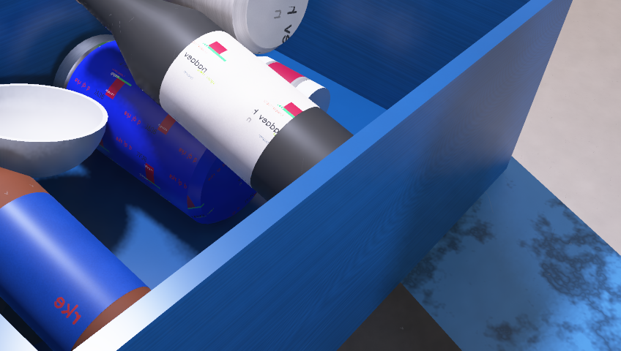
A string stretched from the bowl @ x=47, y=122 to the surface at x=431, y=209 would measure 26.8 centimeters.
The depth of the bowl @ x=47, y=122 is 45.6 centimeters.
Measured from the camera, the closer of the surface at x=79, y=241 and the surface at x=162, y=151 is the surface at x=79, y=241.
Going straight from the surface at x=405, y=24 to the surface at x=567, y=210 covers 19.5 centimeters.
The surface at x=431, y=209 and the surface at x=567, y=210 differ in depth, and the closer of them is the surface at x=431, y=209.
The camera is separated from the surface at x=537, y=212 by 51.2 centimeters.
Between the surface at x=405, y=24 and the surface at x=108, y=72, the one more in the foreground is the surface at x=108, y=72.
